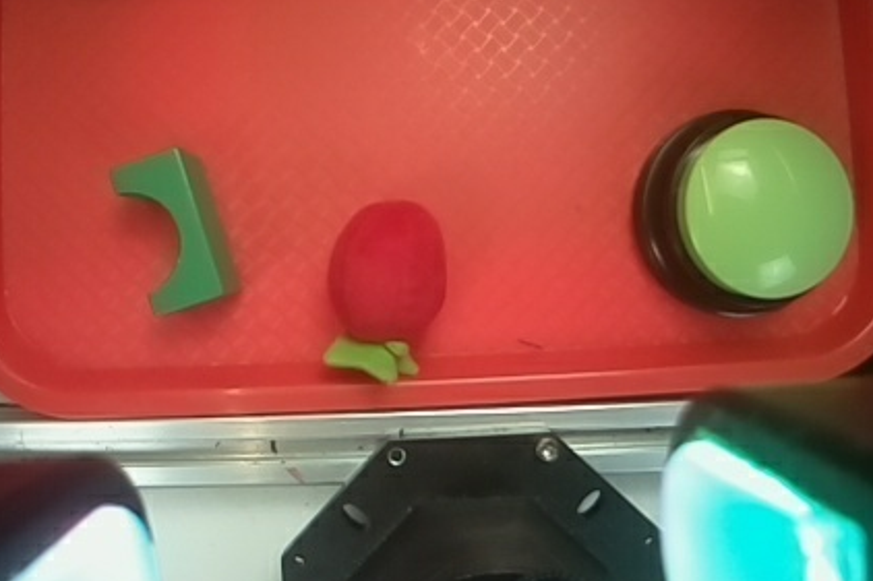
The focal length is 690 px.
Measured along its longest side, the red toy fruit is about 0.066 metres.
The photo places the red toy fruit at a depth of 0.247 metres.
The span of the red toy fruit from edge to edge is 0.043 metres.
